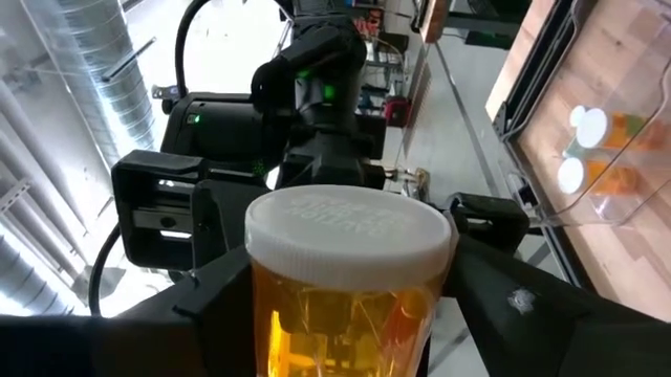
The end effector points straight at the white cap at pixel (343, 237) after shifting 9 mm left and 18 mm up.
